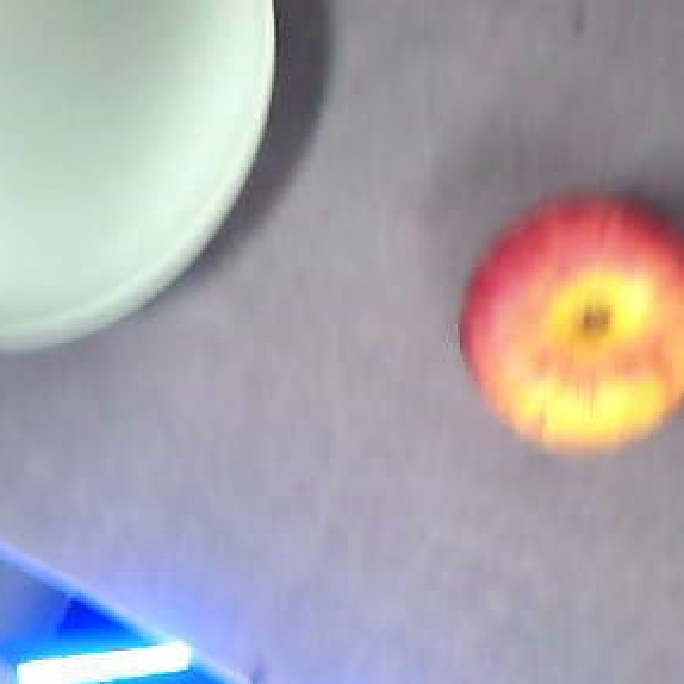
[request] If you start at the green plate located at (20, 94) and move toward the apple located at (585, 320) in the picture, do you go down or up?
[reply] down
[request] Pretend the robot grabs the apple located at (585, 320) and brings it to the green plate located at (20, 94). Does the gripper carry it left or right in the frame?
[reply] left
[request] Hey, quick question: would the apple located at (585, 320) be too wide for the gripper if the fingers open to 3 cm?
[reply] yes
